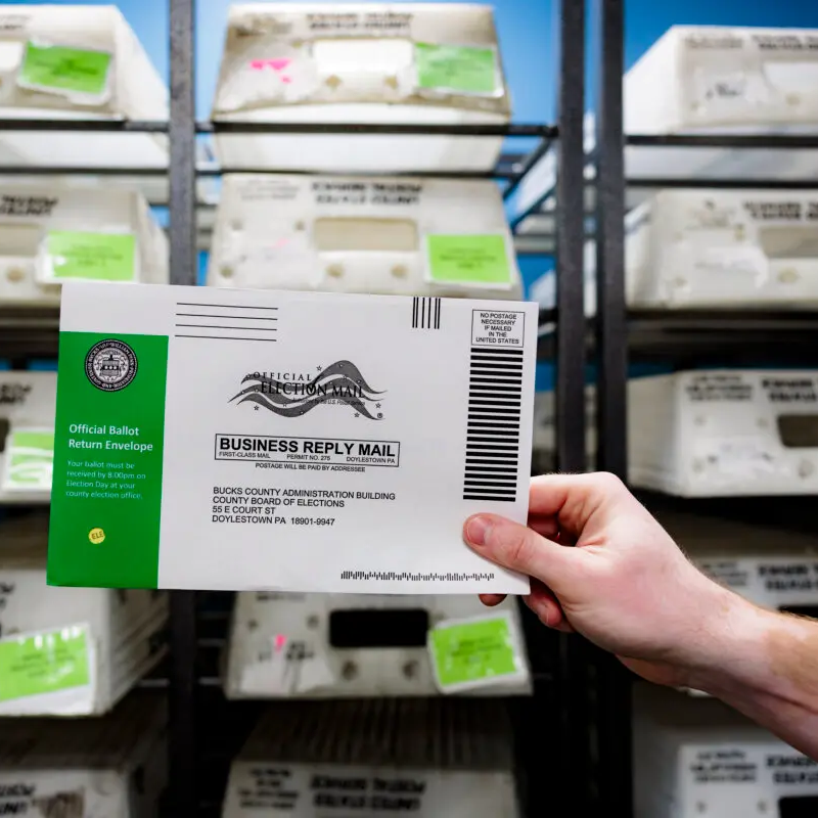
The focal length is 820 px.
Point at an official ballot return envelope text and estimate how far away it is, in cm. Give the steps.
Location: (287, 438)
Edge pixels: (55, 442), (531, 435)
Span in the image = sqrt((531 - 55)^2 + (442 - 435)^2) = 476 px
Actual span: about 22.8 cm
Depth = focal length * actual span / span in the image = 820 * 22.8 / 476 = 39.3 cm
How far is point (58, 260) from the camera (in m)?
0.673
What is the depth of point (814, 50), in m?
0.721
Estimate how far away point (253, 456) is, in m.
0.395
